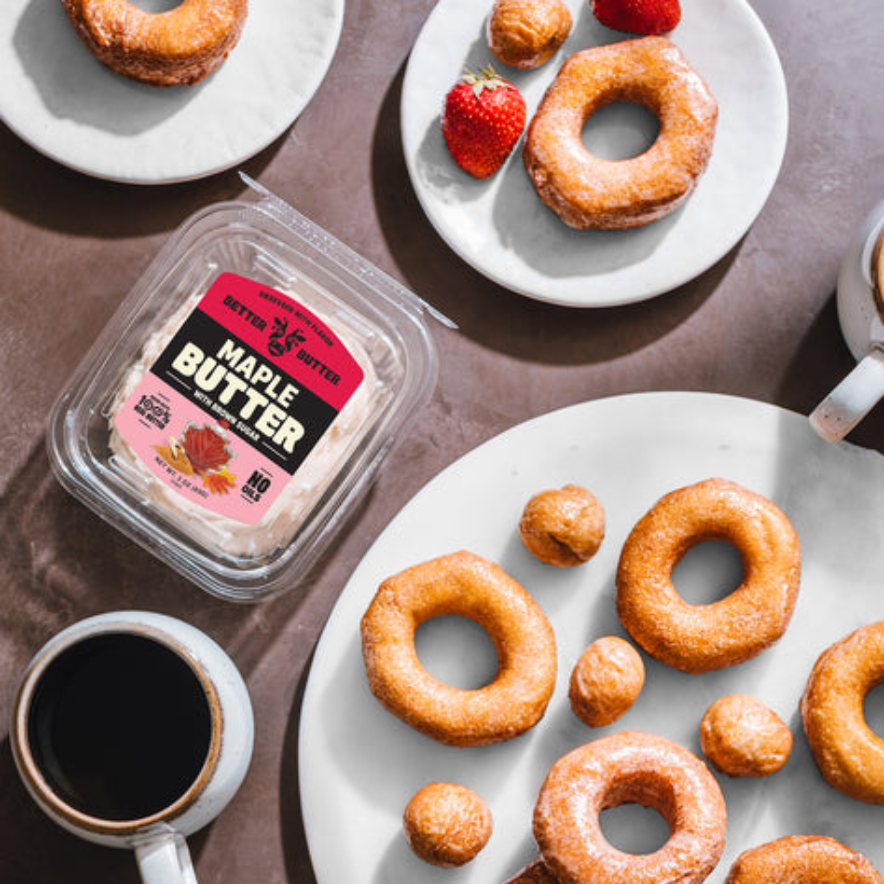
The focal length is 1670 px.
Before the grasp: does the plastic butter container fit within a 7 centimeters grip aperture? Answer: no
Edge to edge, how wide is the glazed donut at (489, 612)? Answer: 8 centimeters
Hey, how wide's the red strawberry at (482, 122)? Answer: 3 centimeters
What is the direct line distance between the glazed donut at (489, 612) and the white coffee mug at (135, 743)? Answer: 14 centimeters
Distance, the plastic butter container at (243, 398) to the red strawberry at (482, 122)? Answer: 14 centimeters
